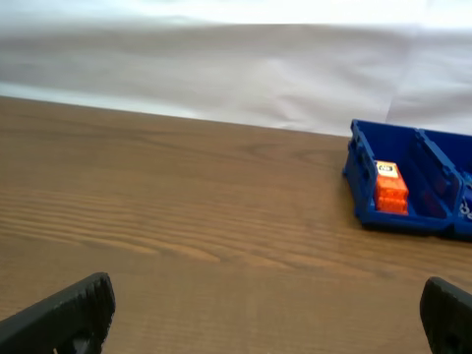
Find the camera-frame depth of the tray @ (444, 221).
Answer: 36.1 cm
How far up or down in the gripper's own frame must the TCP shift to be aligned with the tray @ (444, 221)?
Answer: 13.2 cm down
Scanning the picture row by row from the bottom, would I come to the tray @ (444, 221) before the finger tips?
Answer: No
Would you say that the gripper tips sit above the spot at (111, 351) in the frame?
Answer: Yes
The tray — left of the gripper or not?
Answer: No
